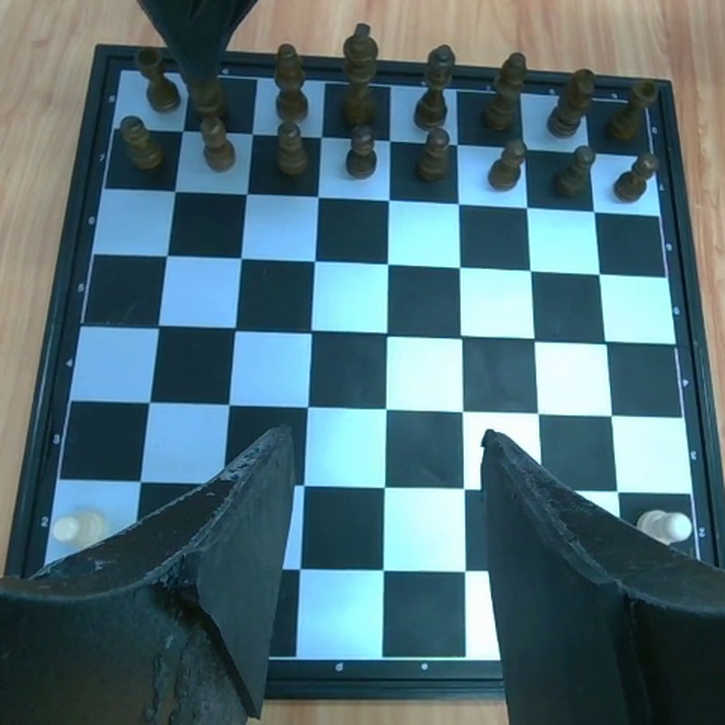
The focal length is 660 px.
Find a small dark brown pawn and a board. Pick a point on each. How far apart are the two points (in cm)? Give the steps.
Small dark brown pawn: at (576, 177), depth ≈ 33.0 cm
Board: at (393, 310), depth ≈ 31.5 cm
Offset across the image ≈ 11.5 cm
Depth offset = 33.0 - 31.5 = 1.5 cm
Distance = √(offset across the image² + depth offset²) = √(11.5² + 1.5²) = 11.6 cm
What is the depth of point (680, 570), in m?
0.076
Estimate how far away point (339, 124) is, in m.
0.342
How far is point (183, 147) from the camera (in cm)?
33.2
